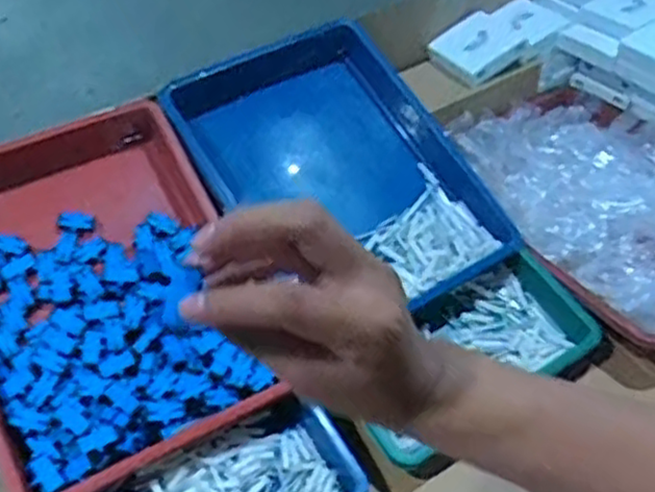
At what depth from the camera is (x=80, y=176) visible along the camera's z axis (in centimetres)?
68.0

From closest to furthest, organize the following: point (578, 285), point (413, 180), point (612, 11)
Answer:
point (578, 285), point (413, 180), point (612, 11)

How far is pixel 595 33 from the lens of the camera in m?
0.830

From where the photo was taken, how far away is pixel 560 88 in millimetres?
867

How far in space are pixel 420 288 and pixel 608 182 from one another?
0.797 feet

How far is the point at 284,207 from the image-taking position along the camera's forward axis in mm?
324

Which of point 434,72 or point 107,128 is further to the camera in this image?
point 434,72

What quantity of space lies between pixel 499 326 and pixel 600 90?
35.1cm

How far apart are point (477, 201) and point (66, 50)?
6.965ft

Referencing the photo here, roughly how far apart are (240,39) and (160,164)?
1.804 metres

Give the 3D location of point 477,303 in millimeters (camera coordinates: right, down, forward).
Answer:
(145, 56, 708)

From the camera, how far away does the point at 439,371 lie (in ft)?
1.277

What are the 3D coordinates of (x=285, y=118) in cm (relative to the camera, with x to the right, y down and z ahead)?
(-4.4, -13.4, 76.8)

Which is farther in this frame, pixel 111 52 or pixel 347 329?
pixel 111 52

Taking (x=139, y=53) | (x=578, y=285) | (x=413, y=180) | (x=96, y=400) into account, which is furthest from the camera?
(x=139, y=53)

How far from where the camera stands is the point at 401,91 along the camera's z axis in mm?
757

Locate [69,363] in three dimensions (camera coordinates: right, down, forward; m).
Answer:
(-0.210, 0.095, 0.597)

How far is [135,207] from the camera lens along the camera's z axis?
2.271 feet

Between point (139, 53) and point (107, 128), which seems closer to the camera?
point (107, 128)

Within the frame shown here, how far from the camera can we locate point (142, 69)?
2427 millimetres

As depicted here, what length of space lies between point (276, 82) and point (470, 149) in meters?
0.226

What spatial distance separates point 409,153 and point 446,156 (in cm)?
4.1

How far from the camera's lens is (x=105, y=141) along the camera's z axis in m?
0.680
